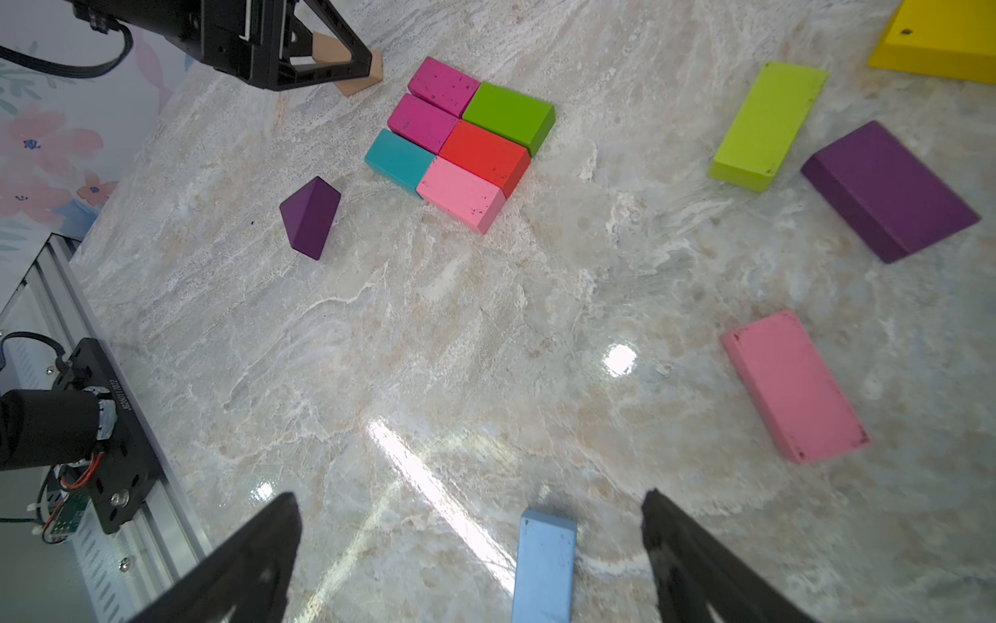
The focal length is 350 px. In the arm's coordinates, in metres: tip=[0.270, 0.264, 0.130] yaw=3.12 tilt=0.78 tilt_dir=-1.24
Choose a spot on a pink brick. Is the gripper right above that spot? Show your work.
Pink brick: pixel (811, 418)
Where the gripper would land: (544, 458)
Offset right in the image ≈ 0.123 m
Offset up in the image ≈ 0.023 m
Image right, in the arm's axes = (cos(yaw), sin(yaw)) = (cos(3.12), sin(3.12)) = (-1.000, 0.022)
Image up, in the arm's axes = (-sin(yaw), cos(yaw)) = (-0.022, -1.000)
Move = offset right × image right + offset up × image up = 0.123 × (-1.000, 0.022) + 0.023 × (-0.022, -1.000) = (-0.124, -0.020) m
Target = tip + move = (0.270, 0.264) + (-0.124, -0.020) = (0.146, 0.244) m
Length of the move = √((-0.124)² + (-0.020)²) = 0.126 m
Lined up (within 0.02 m)? 0.126 ≥ 0.02, so no
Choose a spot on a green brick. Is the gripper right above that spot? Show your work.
Green brick: pixel (783, 94)
Where the gripper would land: (544, 458)
Offset right in the image ≈ 0.138 m
Offset up in the image ≈ 0.178 m
Image right, in the arm's axes = (cos(yaw), sin(yaw)) = (cos(3.12), sin(3.12)) = (-1.000, 0.022)
Image up, in the arm's axes = (-sin(yaw), cos(yaw)) = (-0.022, -1.000)
Move = offset right × image right + offset up × image up = 0.138 × (-1.000, 0.022) + 0.178 × (-0.022, -1.000) = (-0.142, -0.175) m
Target = tip + move = (0.270, 0.264) + (-0.142, -0.175) = (0.128, 0.089) m
Length of the move = √((-0.142)² + (-0.175)²) = 0.225 m
Lined up (within 0.02 m)? 0.225 ≥ 0.02, so no
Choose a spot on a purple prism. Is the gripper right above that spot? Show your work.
Purple prism: pixel (309, 206)
Where the gripper would land: (544, 458)
Offset right in the image ≈ -0.172 m
Offset up in the image ≈ 0.168 m
Image right, in the arm's axes = (cos(yaw), sin(yaw)) = (cos(3.12), sin(3.12)) = (-1.000, 0.022)
Image up, in the arm's axes = (-sin(yaw), cos(yaw)) = (-0.022, -1.000)
Move = offset right × image right + offset up × image up = -0.172 × (-1.000, 0.022) + 0.168 × (-0.022, -1.000) = (0.168, -0.172) m
Target = tip + move = (0.270, 0.264) + (0.168, -0.172) = (0.438, 0.092) m
Length of the move = √(0.168² + (-0.172)²) = 0.240 m
Lined up (within 0.02 m)? 0.240 ≥ 0.02, so no
